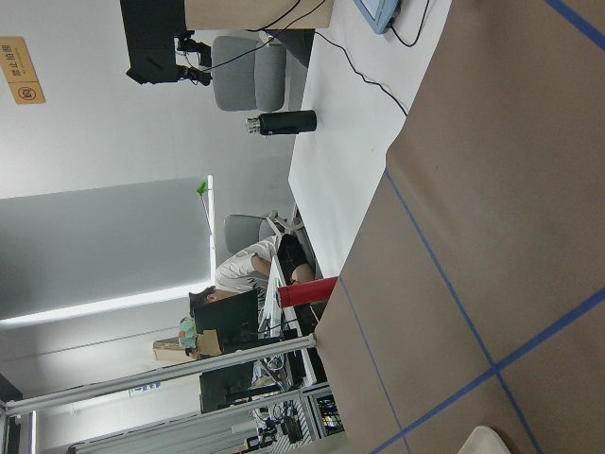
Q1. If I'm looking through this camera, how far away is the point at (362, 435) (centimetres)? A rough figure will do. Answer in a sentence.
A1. The point at (362, 435) appears at a camera distance of 116 cm.

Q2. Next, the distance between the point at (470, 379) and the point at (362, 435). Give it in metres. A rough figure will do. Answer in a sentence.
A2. Between the point at (470, 379) and the point at (362, 435), the distance is 0.59 m.

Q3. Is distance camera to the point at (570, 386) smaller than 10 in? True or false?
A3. false

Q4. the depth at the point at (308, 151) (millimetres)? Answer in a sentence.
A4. From where the picture was taken, the point at (308, 151) is about 1545 mm away.

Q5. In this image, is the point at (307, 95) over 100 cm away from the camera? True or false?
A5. true

